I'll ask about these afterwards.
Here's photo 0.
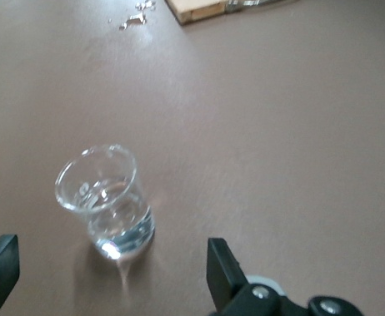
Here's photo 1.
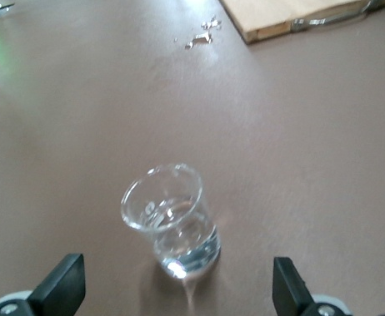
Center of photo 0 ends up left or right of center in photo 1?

Right.

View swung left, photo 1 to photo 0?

No.

